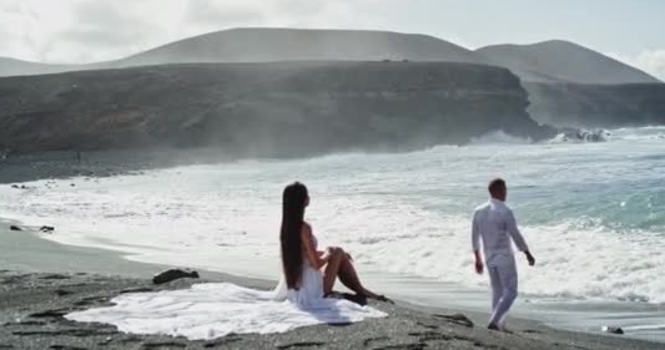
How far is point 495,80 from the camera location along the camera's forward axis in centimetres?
7836

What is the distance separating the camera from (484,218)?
8.51 m

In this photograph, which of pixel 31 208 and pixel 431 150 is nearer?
pixel 31 208

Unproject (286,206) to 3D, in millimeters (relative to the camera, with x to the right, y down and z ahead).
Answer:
(-457, 309, 8027)

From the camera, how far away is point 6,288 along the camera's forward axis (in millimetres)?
9605

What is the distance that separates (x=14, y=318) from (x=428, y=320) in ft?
13.0

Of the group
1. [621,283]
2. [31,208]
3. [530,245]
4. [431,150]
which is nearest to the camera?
[621,283]

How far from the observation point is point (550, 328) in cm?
930

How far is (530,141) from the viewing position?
7303cm

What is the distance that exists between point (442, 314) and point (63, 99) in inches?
2963

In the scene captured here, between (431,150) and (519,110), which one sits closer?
(431,150)

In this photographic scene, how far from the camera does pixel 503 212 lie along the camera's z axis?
8422 millimetres

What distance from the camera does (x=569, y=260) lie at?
518 inches

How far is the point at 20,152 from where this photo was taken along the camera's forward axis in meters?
65.3

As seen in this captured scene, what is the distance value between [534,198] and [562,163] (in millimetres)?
14121

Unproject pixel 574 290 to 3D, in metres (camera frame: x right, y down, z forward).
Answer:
(3.51, 1.68, 11.68)

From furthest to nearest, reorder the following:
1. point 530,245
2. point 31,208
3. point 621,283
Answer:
1. point 31,208
2. point 530,245
3. point 621,283

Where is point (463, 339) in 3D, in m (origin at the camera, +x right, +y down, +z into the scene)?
(1.13, 1.42, 6.93)

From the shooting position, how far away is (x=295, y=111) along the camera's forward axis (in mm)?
71056

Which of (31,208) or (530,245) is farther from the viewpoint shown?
(31,208)

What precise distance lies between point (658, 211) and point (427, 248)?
5.54 metres

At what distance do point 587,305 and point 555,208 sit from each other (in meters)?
8.63

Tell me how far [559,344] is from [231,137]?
196 ft
